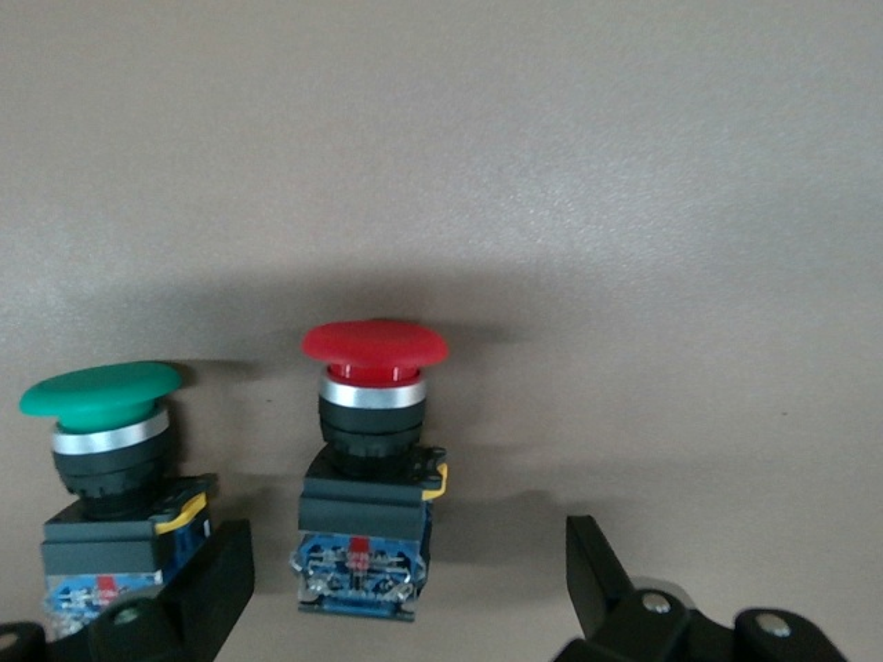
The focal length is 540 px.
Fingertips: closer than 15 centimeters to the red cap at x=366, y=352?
Yes.
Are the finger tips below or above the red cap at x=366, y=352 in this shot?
Below.
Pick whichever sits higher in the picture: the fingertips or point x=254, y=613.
The fingertips.
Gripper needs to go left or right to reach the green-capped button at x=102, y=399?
Left.
